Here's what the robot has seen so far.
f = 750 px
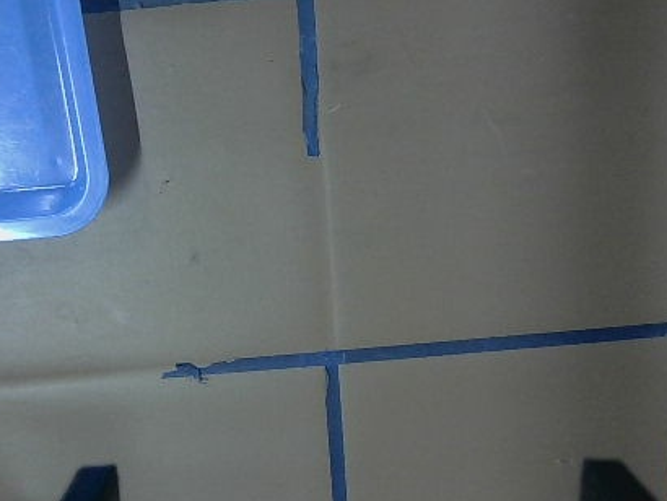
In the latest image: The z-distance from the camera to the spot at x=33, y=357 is 498 millimeters.
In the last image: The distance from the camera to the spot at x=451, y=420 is 532 millimeters.
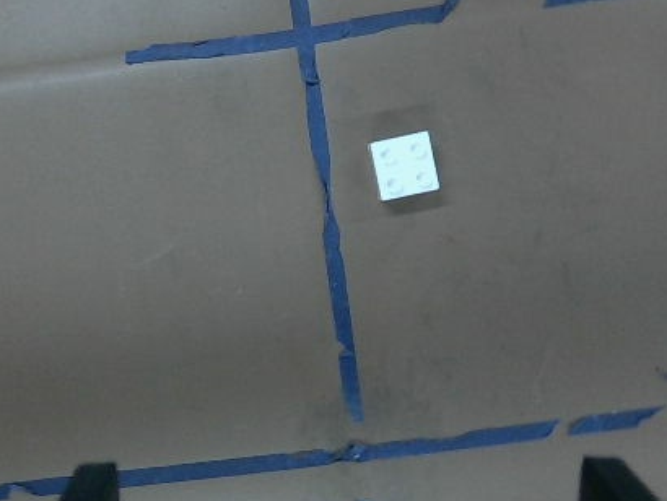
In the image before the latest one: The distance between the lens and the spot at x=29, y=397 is 508 millimeters.
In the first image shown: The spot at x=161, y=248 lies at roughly 478 millimeters from the camera.
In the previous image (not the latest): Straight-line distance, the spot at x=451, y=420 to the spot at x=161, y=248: 231 millimeters.
